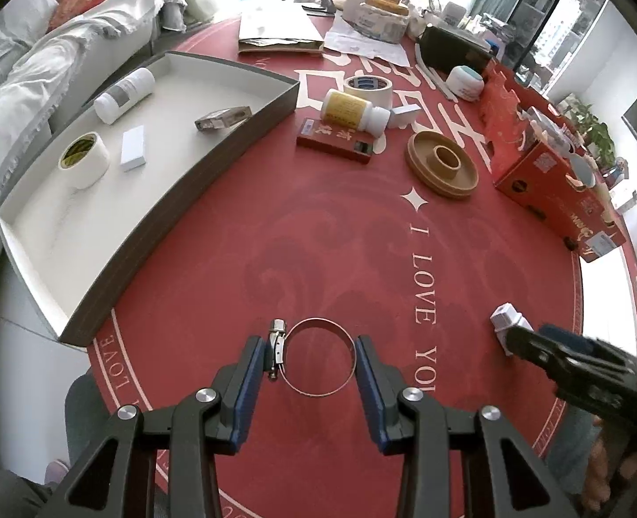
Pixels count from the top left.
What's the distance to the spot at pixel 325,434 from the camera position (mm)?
I'd estimate 140 mm.
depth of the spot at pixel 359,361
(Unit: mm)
I'd estimate 98 mm.
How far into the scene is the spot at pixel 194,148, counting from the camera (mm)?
Approximately 204 mm.
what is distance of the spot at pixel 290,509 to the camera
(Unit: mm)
About 115 mm.
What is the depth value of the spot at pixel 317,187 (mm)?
Somewhere near 210 mm.
